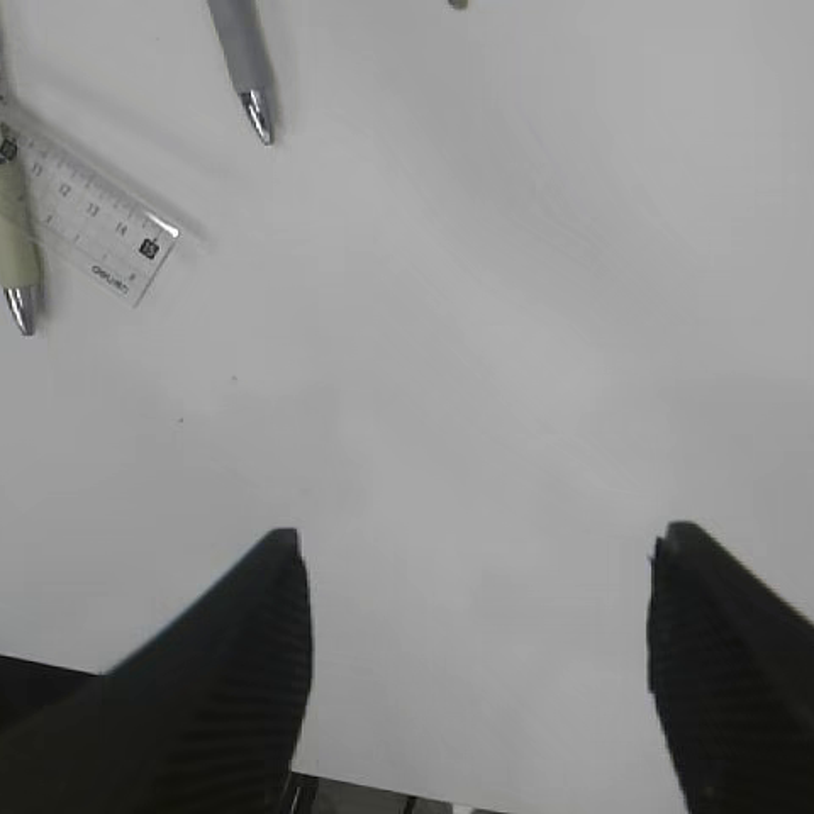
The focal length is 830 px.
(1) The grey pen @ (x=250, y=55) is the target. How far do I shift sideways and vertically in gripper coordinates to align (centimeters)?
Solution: It's 6.4 centimeters to the left and 5.7 centimeters up.
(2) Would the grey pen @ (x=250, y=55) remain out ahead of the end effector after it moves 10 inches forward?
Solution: No
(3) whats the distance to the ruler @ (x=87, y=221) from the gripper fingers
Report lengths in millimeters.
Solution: Around 192 millimeters to the ruler @ (x=87, y=221).
